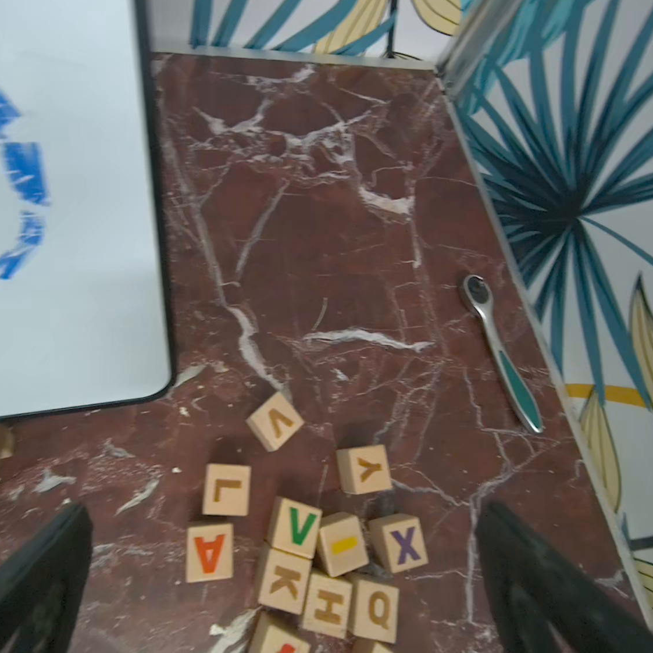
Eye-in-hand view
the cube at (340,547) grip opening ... 1.4 inches.
